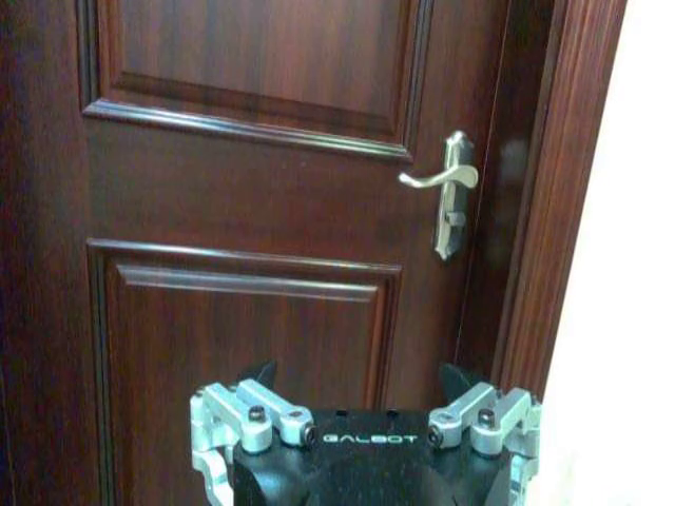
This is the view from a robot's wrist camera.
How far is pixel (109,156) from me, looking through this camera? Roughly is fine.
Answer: 45 centimetres.
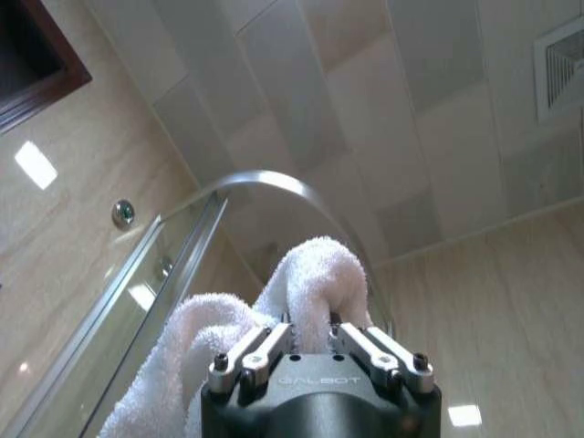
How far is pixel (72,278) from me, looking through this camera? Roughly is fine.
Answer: 112 centimetres.
